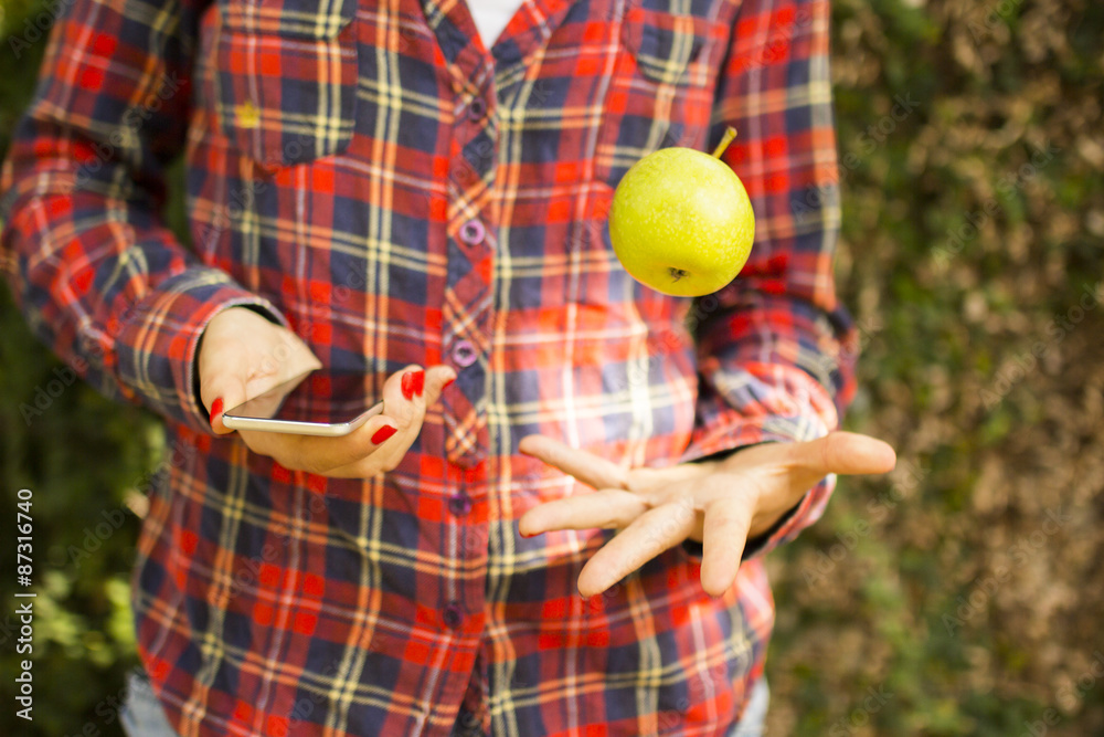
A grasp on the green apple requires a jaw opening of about 7 cm.
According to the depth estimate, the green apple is 46 cm from the camera.
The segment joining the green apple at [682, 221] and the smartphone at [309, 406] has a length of 23 cm.
